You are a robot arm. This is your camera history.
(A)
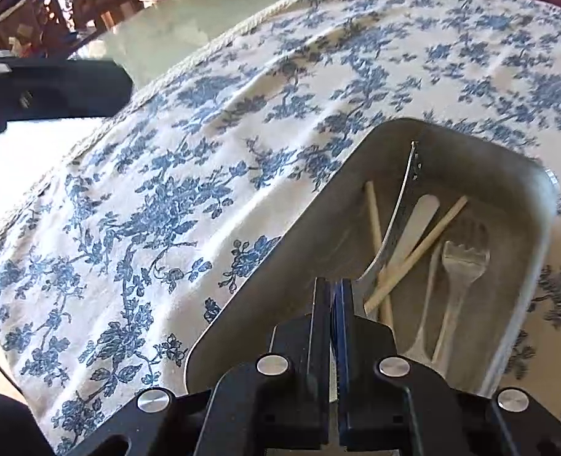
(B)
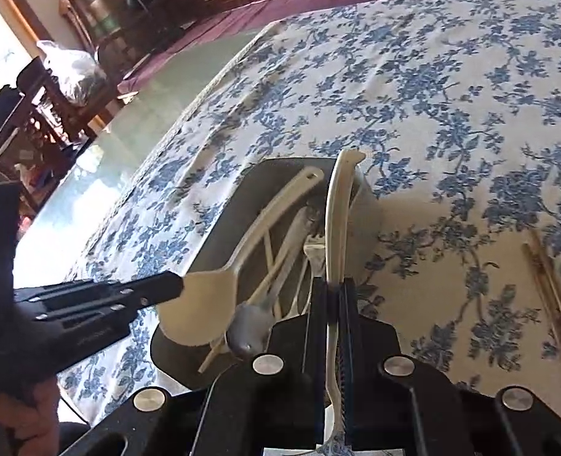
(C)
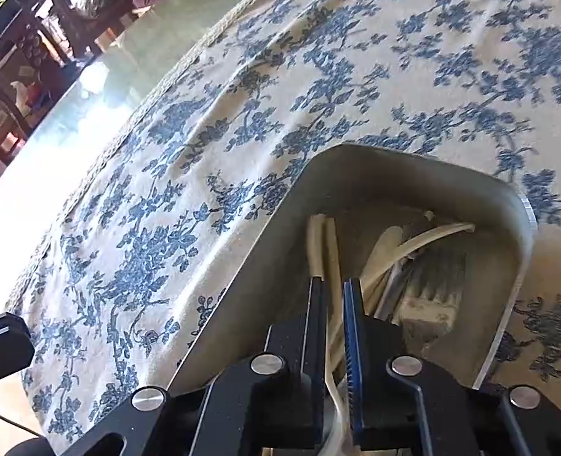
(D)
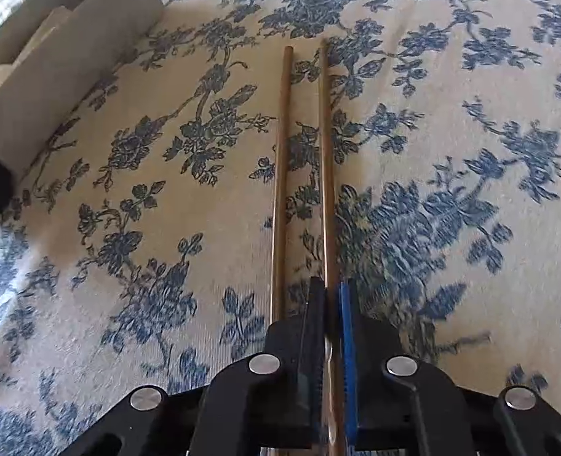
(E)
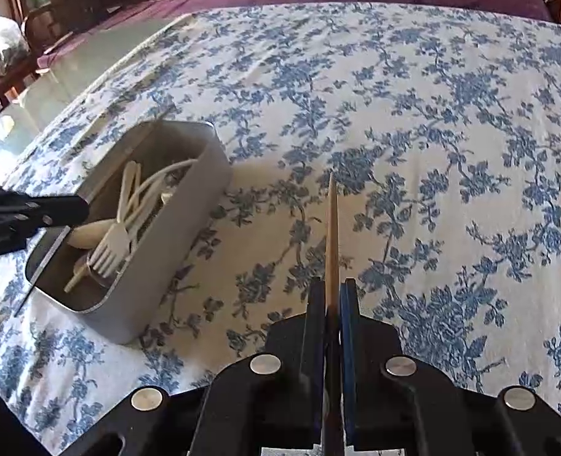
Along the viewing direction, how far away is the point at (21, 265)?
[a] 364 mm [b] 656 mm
a
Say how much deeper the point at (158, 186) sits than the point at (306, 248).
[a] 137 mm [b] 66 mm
b
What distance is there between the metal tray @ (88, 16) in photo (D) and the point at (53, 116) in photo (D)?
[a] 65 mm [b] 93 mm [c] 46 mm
a
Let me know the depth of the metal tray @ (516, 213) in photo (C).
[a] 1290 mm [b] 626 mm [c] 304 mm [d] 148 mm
d
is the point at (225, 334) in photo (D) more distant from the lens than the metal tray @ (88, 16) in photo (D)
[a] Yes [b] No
b
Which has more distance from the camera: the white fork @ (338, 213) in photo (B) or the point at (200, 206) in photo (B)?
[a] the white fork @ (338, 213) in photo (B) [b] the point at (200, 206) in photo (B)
b
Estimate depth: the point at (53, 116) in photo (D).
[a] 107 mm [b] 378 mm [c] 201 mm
c
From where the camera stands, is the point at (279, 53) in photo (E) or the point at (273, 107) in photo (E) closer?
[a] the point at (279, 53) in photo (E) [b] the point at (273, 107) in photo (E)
b
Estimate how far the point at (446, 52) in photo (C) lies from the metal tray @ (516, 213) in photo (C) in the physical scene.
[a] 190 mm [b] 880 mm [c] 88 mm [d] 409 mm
a
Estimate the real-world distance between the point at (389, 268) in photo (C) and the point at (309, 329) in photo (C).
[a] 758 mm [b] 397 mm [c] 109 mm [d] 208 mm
c
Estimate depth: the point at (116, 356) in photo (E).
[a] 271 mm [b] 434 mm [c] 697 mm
a
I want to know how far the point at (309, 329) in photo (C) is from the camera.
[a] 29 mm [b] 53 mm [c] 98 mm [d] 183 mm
c
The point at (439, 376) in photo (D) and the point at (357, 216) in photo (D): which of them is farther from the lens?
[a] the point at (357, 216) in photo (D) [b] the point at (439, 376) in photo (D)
a
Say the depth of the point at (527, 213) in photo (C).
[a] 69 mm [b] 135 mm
b
